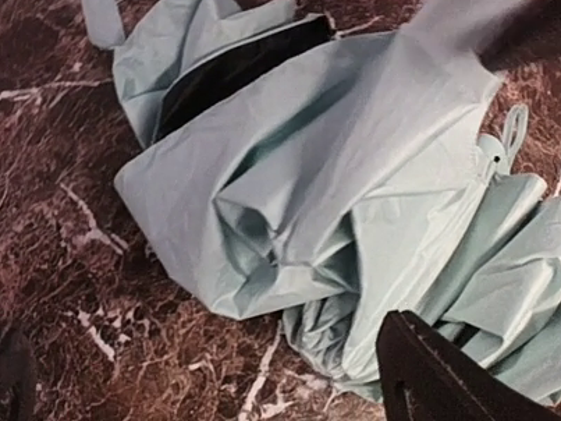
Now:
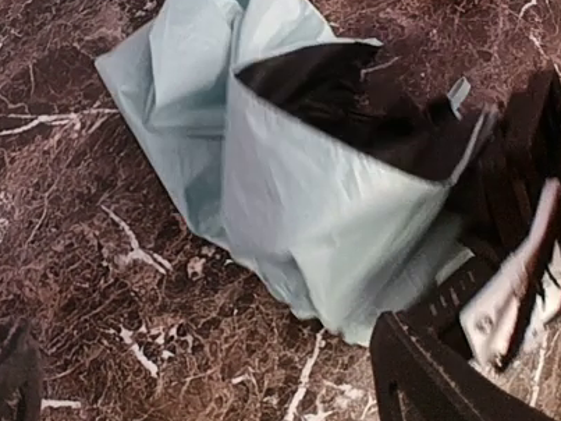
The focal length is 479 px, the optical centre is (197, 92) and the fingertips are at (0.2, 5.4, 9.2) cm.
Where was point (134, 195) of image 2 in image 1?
[92, 172]
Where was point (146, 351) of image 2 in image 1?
[104, 335]
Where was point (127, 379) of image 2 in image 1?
[85, 363]
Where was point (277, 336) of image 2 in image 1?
[236, 322]
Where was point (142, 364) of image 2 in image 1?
[100, 348]
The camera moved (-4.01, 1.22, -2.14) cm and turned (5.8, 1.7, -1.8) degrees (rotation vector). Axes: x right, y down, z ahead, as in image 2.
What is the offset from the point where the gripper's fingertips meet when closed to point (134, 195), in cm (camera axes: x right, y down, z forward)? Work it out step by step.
Same point in image 1: (92, 172)
Lens distortion: small
Corrected for the turn = (92, 172) rotated by (-5.8, -1.7, 1.8) degrees = (71, 220)
Parallax in x = 71 − 134 = -63 px
Pixels from centre = 71 − 197 = -126 px
Depth = (focal length × move right − pixels from centre × move ahead) / parallax = (479 × (-4.01) − (-126) × (-2.14)) / (-63) = (-1920.79 − 269.64) / (-63) = -2190.43 / (-63) = 34.8 cm
Right of the camera ≈ -4.7 cm
Down from the camera ≈ 7.7 cm
Offset = (right, down, depth) − fingertips = (-4.7, 7.7, 34.8) − (0.2, 5.4, 9.2) = (-4.9, 2.3, 25.6) cm
Would the fingertips close on that exact spot? no
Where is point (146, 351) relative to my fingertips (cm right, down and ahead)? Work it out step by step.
Same point in image 1: (104, 335)
Lens distortion: too large to triangulate
Depth by eye ≈ 27.8 cm
Right of the camera ≈ -3.3 cm
Down from the camera ≈ 16.8 cm
Offset = (right, down, depth) − fingertips = (-3.3, 16.8, 27.8) − (0.2, 5.4, 9.2) = (-3.5, 11.4, 18.6) cm
Would the fingertips close on that exact spot? no
